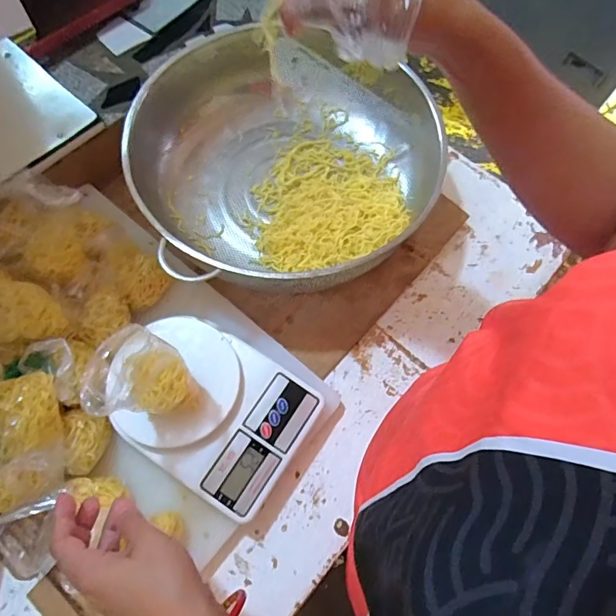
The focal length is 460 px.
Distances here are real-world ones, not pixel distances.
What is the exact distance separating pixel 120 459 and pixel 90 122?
403mm

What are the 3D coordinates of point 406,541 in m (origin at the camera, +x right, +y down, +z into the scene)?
(0.048, 0.113, 0.225)

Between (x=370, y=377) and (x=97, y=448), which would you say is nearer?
(x=97, y=448)

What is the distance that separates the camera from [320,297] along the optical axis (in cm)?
58.3

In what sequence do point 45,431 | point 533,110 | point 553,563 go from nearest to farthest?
point 553,563 → point 533,110 → point 45,431

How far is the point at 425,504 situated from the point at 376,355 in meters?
0.338

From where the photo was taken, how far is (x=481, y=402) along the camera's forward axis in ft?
0.901

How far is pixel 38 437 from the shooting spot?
1.438ft

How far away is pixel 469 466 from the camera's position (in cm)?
22.6

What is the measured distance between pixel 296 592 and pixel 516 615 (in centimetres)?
37.6

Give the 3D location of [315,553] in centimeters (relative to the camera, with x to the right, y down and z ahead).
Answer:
(0.7, 25.8, 48.8)

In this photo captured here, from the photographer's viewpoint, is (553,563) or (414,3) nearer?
(553,563)

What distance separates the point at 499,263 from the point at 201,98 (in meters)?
0.453

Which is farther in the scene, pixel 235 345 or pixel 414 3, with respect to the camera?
pixel 235 345

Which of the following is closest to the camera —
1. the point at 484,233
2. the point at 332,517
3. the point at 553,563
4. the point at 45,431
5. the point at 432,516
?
the point at 553,563

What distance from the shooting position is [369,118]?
26.43 inches

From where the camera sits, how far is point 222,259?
23.47 inches

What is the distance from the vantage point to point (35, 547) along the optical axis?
0.433 meters

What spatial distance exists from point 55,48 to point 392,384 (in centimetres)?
191.8

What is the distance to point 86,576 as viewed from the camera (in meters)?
0.312

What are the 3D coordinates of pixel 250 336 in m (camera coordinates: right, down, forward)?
(-0.067, 0.033, 0.541)

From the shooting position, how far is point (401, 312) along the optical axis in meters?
0.590

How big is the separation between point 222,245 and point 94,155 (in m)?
0.200
